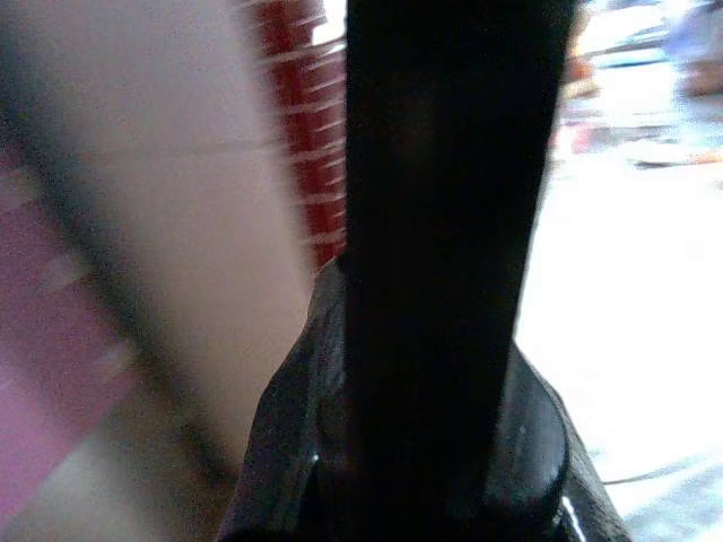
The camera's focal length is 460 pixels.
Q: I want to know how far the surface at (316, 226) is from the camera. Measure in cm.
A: Maybe 53.4 cm.
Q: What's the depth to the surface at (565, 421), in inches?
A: The camera is 2.6 in from the surface at (565, 421).
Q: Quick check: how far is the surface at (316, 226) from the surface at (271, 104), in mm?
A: ~140 mm
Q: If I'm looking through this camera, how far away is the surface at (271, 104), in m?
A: Estimated at 0.472 m.
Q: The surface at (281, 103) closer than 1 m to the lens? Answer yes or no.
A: yes
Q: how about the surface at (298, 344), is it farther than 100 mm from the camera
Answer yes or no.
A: no
